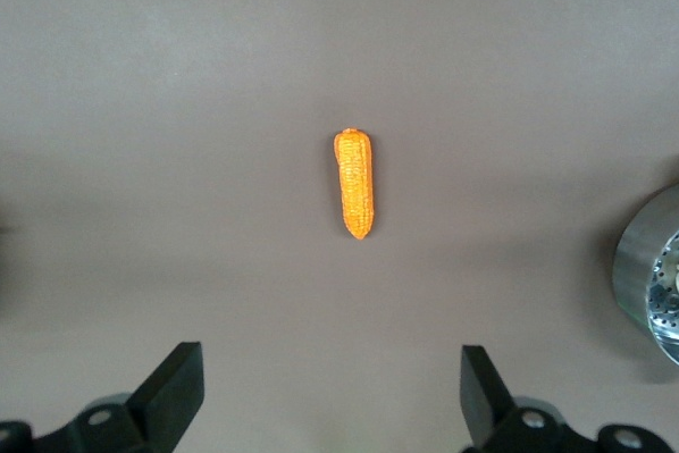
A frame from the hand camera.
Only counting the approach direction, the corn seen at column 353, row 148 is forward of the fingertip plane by 13.8 in.
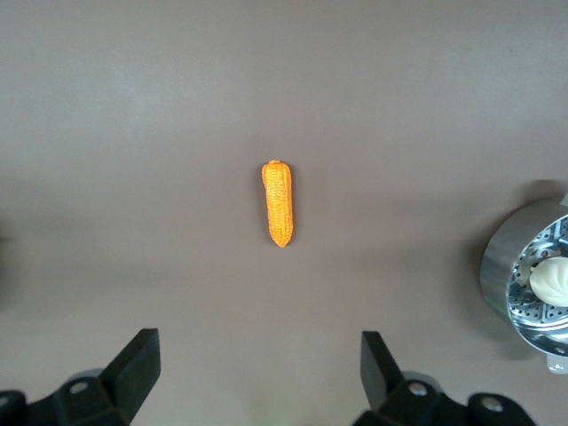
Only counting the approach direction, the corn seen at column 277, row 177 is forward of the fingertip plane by 13.7 in.
